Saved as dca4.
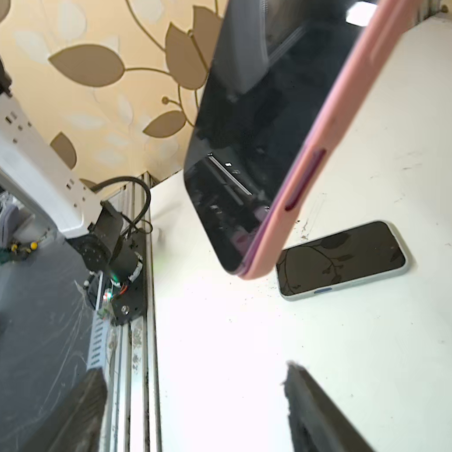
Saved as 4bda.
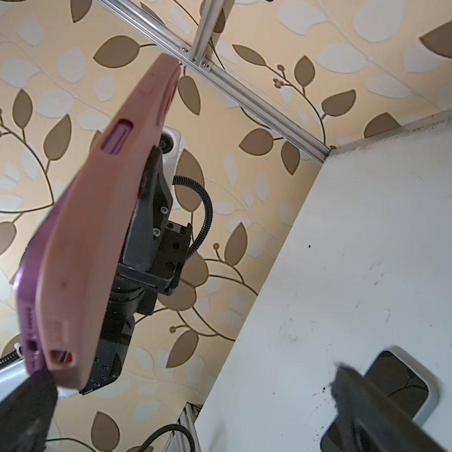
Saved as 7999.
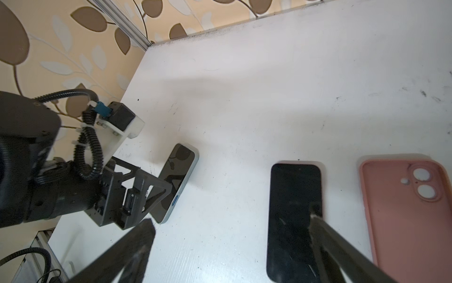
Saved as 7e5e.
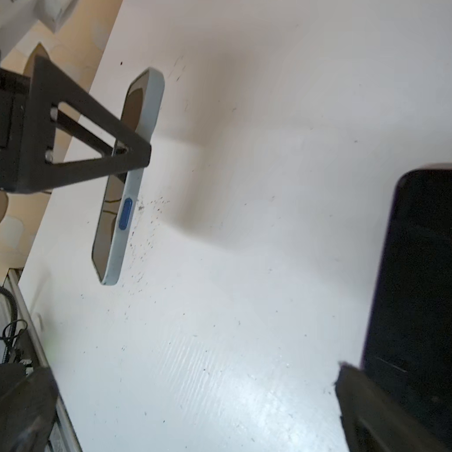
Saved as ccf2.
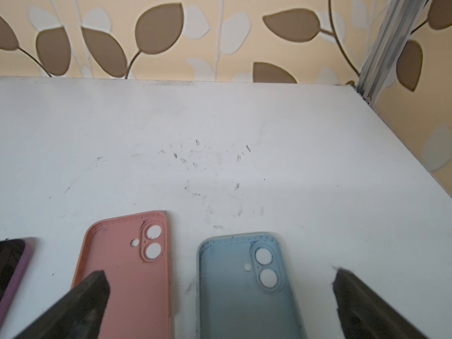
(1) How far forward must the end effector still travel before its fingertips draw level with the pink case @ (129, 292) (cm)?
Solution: 5.4 centimetres more.
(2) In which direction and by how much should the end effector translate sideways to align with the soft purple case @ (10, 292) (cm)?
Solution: My estimate is 16.2 centimetres to the left.
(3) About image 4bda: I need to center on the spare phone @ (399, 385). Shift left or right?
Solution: Right, as far as I can tell.
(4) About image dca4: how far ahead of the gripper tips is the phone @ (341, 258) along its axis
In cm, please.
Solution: 24.9 centimetres in the pointing direction.
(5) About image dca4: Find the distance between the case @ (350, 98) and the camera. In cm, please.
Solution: The depth is 7.9 centimetres.
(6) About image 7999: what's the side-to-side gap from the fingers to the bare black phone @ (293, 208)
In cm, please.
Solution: Close to 9.0 centimetres to the right.
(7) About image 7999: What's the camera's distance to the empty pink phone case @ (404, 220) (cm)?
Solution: It's roughly 17.6 centimetres from the lens.
